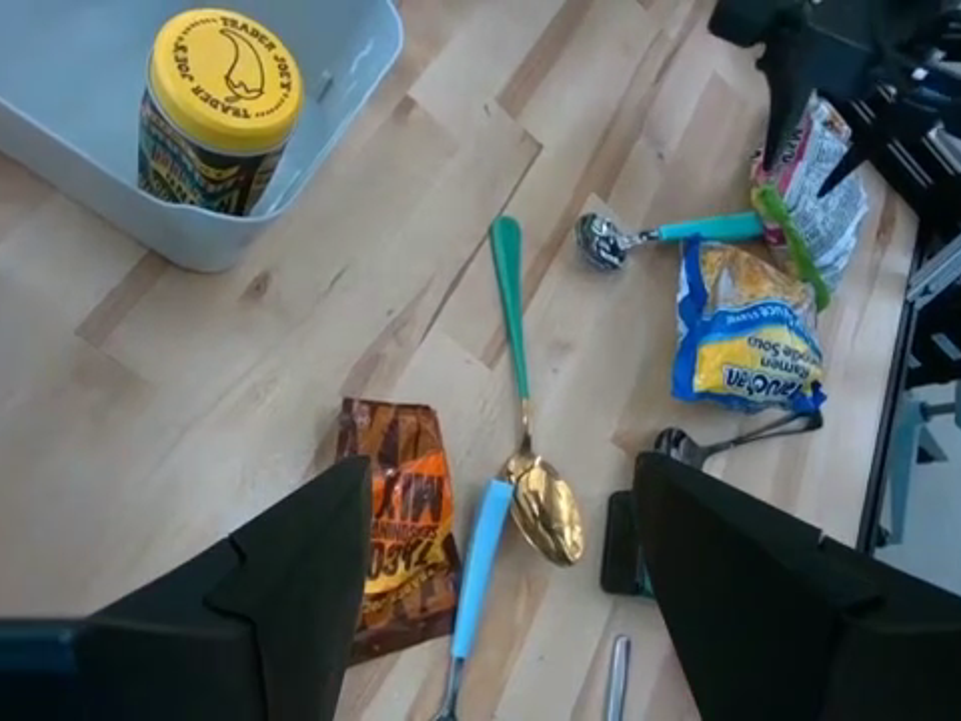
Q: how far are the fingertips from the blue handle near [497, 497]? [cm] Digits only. 22.6
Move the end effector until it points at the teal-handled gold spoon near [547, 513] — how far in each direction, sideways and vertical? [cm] right: 4.0, then down: 13.0
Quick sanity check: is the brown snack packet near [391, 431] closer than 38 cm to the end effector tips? yes
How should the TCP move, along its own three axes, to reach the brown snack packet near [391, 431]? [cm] left: 3.6, then down: 7.1, then forward: 16.7
